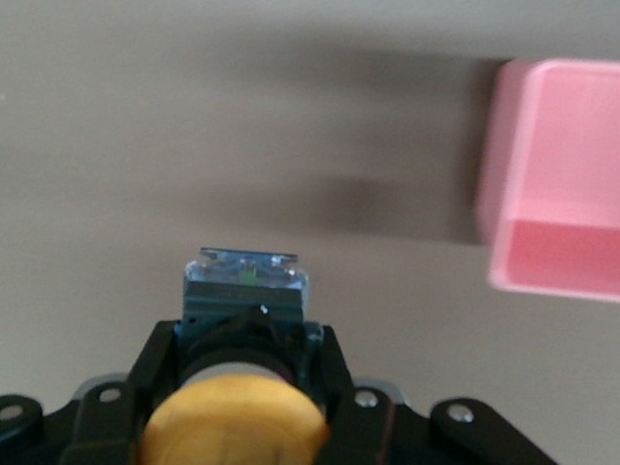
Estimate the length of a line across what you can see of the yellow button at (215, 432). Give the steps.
Real size ≈ 3.6 cm
Edge pixels: (144, 432), (327, 432)
Apparent size = 327 - 144 = 183 px
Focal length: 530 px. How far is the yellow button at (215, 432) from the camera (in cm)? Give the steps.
Depth = focal length × real size / apparent size = 530 × 3.6 / 183 = 10.4 cm
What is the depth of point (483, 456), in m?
0.096
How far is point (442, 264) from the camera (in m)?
0.329
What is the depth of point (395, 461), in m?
0.105
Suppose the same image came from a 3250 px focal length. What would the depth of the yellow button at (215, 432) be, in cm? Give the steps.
Depth = focal length × real size / apparent size = 3250 × 3.6 / 183 = 63.9 cm
